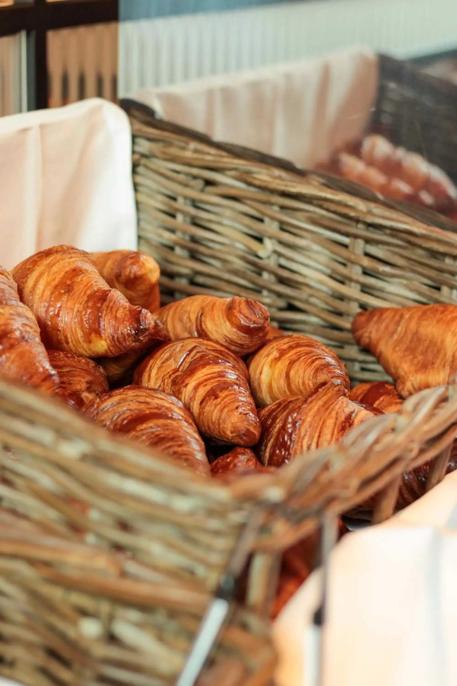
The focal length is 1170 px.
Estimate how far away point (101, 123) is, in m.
1.122
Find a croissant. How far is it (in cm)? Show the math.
Position in the image: (81, 306)
Edge pixels: (18, 265), (141, 346)
Apparent size = sqrt((141 - 18)^2 + (346 - 265)^2) = 147 px
Real size ≈ 11.5 cm
Depth = focal length * real size / apparent size = 1170 * 11.5 / 147 = 91.5 cm
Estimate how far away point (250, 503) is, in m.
0.655
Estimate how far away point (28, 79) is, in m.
1.150
